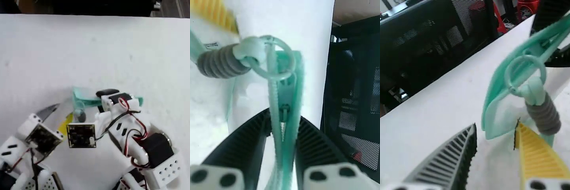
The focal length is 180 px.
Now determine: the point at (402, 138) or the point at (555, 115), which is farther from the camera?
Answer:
the point at (402, 138)
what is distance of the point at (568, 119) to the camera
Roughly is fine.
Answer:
roughly 28 cm
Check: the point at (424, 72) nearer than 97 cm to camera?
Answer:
yes
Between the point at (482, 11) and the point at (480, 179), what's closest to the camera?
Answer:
the point at (480, 179)
